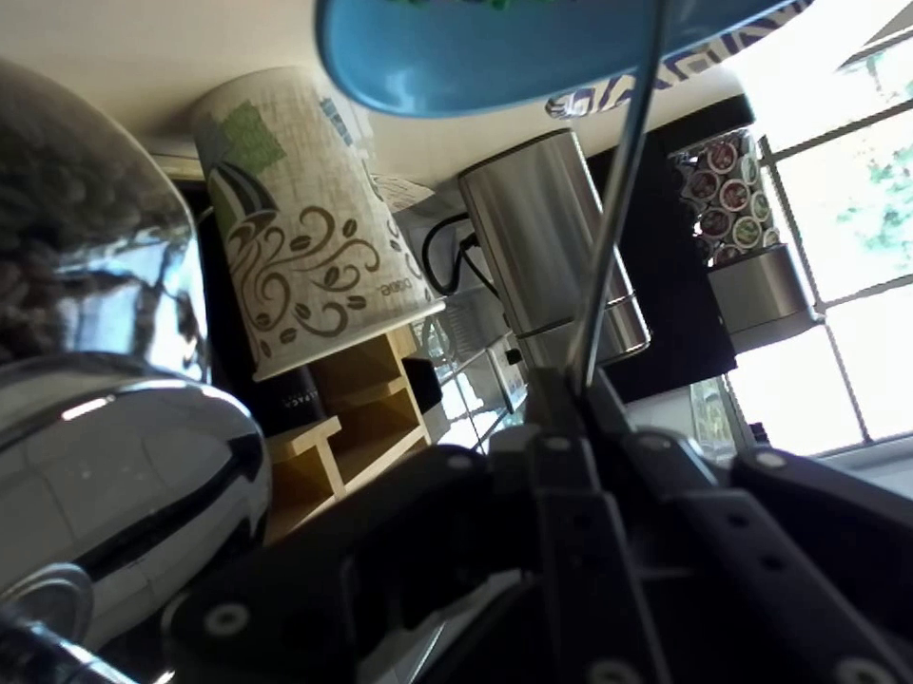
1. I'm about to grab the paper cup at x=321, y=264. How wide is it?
About 6.6 centimeters
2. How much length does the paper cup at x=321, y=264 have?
About 11.3 centimeters
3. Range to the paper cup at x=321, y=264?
About 27.0 centimeters
